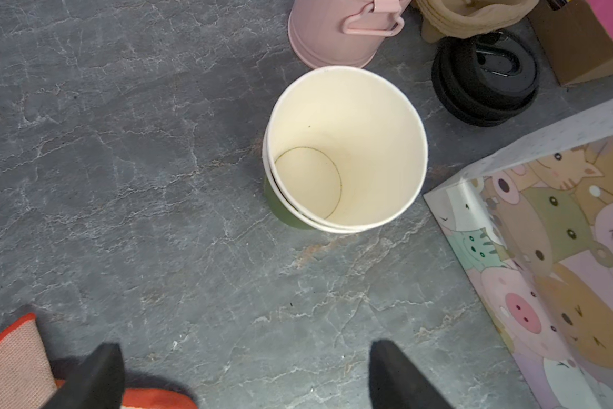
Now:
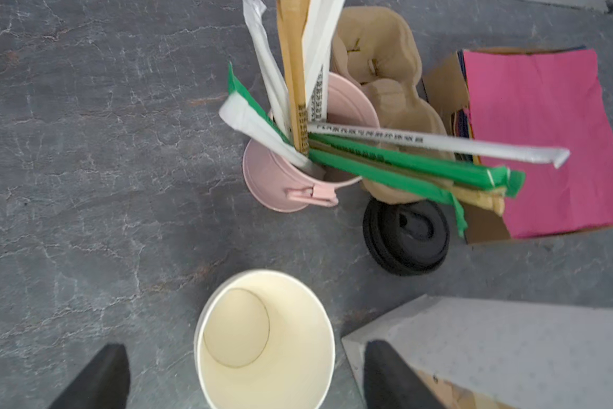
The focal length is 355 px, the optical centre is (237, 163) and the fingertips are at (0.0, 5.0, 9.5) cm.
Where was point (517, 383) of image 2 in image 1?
out of view
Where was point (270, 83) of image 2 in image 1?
out of view
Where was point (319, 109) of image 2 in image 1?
out of view
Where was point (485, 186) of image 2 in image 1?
out of view
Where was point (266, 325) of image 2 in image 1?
[337, 179]
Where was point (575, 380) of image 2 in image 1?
out of view
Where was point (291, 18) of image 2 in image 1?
out of view
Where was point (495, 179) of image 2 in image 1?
out of view
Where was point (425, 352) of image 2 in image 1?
[536, 148]
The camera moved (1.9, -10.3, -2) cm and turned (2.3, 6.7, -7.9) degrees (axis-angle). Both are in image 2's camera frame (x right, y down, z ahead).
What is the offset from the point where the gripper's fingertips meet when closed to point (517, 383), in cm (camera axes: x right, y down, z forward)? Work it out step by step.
Same point in image 1: out of view, so can't triangulate
Estimated depth ≈ 18.9 cm
Right of the camera ≈ 15.0 cm
Down from the camera ≈ 11.0 cm
Offset = (right, down, depth) - fingertips = (15.0, 11.0, 18.9) - (0.0, 5.0, 9.5) = (15.0, 6.0, 9.4) cm
If I closed now, would that point be between the fingertips? no
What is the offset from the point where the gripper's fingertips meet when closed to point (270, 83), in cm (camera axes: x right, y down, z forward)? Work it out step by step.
Same point in image 1: out of view, so can't triangulate
Estimated depth ≈ 25.0 cm
Right of the camera ≈ 2.4 cm
Down from the camera ≈ -5.2 cm
Offset = (right, down, depth) - fingertips = (2.4, -5.2, 25.0) - (0.0, 5.0, 9.5) = (2.4, -10.2, 15.5) cm
If I closed now, would that point be between the fingertips? no
